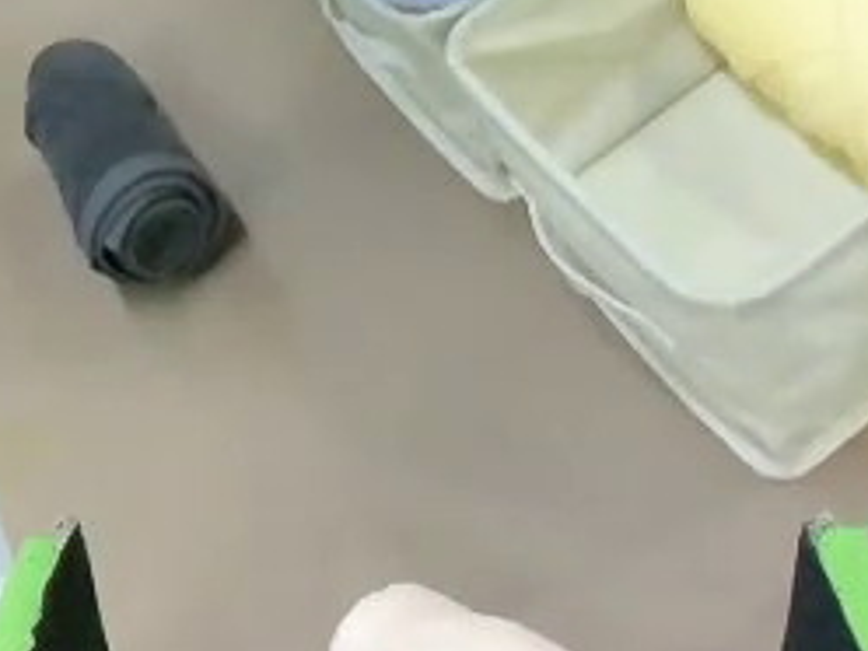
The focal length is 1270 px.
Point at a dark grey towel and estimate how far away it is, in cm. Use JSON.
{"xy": [155, 222], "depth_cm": 69.5}
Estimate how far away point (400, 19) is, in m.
0.601
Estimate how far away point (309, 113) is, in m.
0.785
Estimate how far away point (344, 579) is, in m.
0.592
